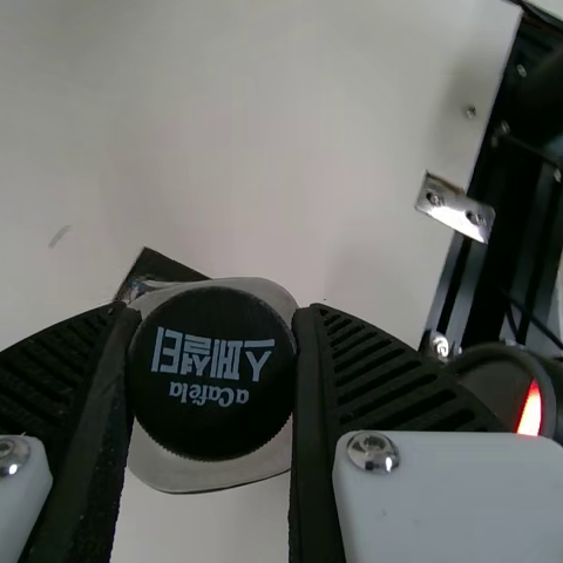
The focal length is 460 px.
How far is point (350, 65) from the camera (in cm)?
40.2
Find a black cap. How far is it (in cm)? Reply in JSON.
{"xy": [210, 374], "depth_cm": 10.3}
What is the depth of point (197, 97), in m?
0.370
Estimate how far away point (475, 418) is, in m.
0.081
